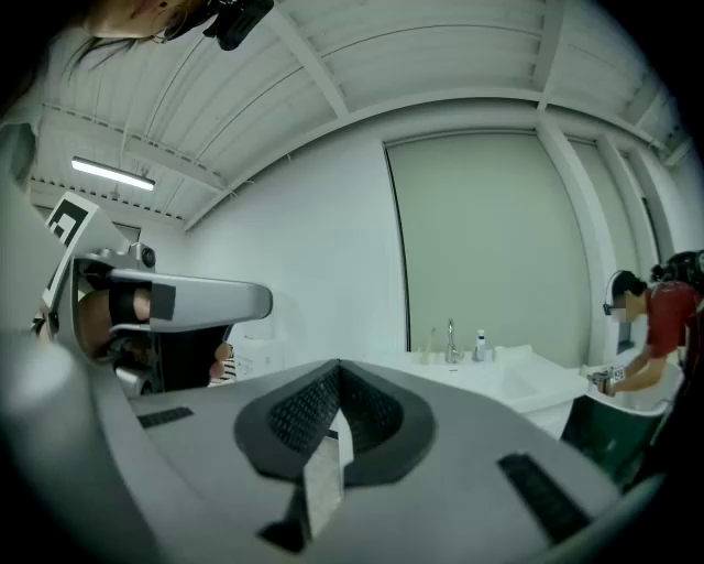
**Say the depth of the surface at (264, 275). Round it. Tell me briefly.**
The depth at the surface at (264, 275) is 137 centimetres.

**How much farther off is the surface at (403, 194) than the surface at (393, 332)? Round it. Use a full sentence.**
Seen from the camera, the surface at (403, 194) lies further off than the surface at (393, 332) by about 19 centimetres.

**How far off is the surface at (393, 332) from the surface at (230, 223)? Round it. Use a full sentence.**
Measured in 3D, the distance from the surface at (230, 223) to the surface at (393, 332) is 215 centimetres.

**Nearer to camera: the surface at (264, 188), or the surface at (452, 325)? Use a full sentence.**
Measured from the camera, the closer of the surface at (264, 188) and the surface at (452, 325) is the surface at (452, 325).

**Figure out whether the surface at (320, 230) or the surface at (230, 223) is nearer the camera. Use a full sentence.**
Of the two, the surface at (230, 223) and the surface at (320, 230), the one nearest the camera is the surface at (320, 230).

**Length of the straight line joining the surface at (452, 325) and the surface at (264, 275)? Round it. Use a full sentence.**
The surface at (452, 325) and the surface at (264, 275) are 144 centimetres apart.

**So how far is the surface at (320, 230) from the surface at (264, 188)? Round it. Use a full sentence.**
The 3D distance between the surface at (320, 230) and the surface at (264, 188) comes to 98 centimetres.

